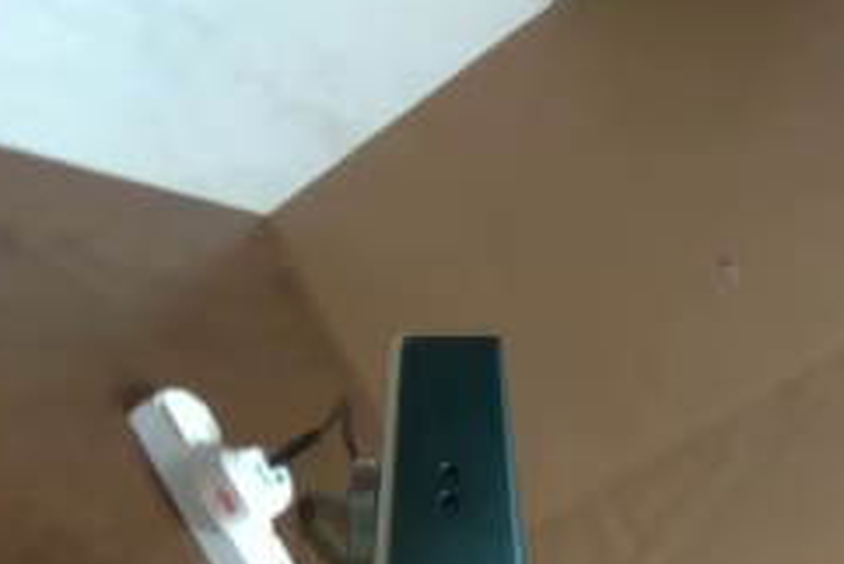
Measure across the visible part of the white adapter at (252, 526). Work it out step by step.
Actual span: about 5.8 cm
Edges: (207, 553), (286, 507)
Apparent span = sqrt((286 - 207)^2 + (553 - 507)^2) = 91 px
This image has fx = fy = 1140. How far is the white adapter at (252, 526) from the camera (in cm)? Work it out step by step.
Distance from the camera = focal length * actual span / apparent span = 1140 * 5.8 / 91 = 72.7 cm
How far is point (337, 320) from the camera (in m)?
1.171
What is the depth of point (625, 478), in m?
1.091
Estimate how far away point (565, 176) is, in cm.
109.0
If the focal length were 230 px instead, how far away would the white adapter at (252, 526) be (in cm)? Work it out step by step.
Distance from the camera = focal length * actual span / apparent span = 230 * 5.8 / 91 = 14.7 cm
